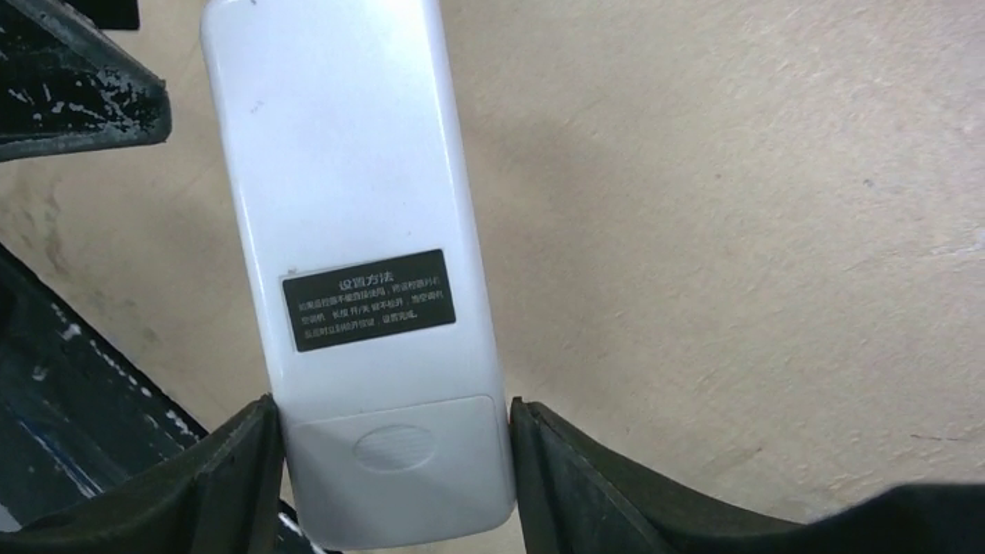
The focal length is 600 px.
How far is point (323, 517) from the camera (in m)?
0.138
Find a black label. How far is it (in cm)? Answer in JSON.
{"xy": [362, 302], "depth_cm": 13.3}
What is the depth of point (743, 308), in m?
0.197
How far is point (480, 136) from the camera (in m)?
0.223
